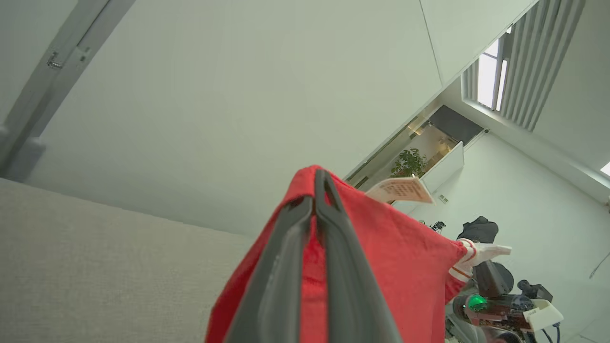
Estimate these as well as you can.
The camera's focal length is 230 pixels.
Which is closer to where the photo was taken from, the surface at (x=105, y=287) or the surface at (x=130, y=243)?
surface at (x=105, y=287)
Which is closer to where the photo was taken from, the surface at (x=124, y=226) or the surface at (x=145, y=298)?
surface at (x=145, y=298)
Which is closer to where the photo was taken from, the surface at (x=47, y=258) or the surface at (x=212, y=290)?
surface at (x=47, y=258)
I'm wondering how far the surface at (x=47, y=258) is from the surface at (x=105, y=287). Report lengths in mm. Digits only.
69
what is distance of the surface at (x=222, y=238) to the camera
Report lengths in mm. Digits only.
500
Roughly how far is the surface at (x=212, y=290) from the surface at (x=130, y=243) in the actual scene (mm)? Digits only.
147
In the actual world, the surface at (x=145, y=298) is how far from the surface at (x=222, y=238) (mm)? Digits only.
211
